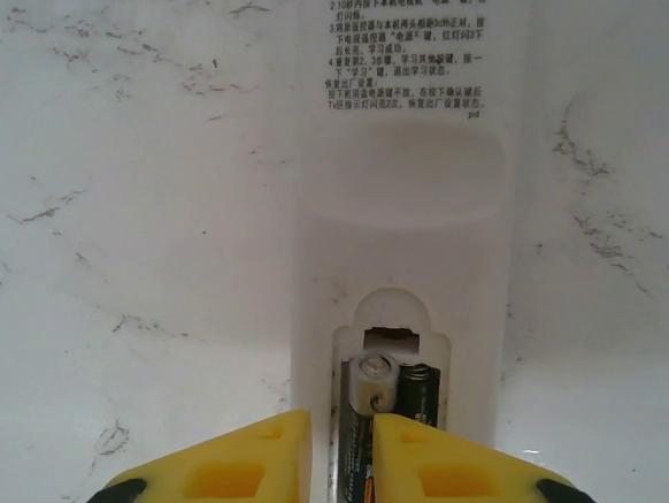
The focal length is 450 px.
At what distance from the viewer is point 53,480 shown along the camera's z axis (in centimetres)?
14.3

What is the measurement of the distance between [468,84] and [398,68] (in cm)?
1.4

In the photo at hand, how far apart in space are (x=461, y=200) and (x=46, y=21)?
12.2 centimetres

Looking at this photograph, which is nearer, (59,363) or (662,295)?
(662,295)

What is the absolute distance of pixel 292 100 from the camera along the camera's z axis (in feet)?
0.378

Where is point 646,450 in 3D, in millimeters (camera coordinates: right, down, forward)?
(77, 49, 108)

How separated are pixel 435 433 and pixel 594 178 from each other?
0.070 m

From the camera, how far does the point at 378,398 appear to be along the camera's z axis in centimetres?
9.8

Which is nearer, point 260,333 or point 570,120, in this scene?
point 570,120

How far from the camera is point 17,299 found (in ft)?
0.451

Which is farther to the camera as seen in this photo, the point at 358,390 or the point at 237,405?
the point at 237,405

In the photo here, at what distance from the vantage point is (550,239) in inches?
4.22

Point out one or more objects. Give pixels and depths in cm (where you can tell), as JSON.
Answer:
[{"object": "white remote control", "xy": [409, 211], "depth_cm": 9.4}, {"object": "batteries", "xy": [369, 442]}]

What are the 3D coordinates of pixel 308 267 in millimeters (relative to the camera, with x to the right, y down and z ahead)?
(-6, 4, 101)

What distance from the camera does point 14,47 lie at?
0.420 feet

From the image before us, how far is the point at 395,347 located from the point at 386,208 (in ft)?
0.098

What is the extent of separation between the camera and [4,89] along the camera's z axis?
0.427 feet

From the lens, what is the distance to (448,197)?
0.302 ft
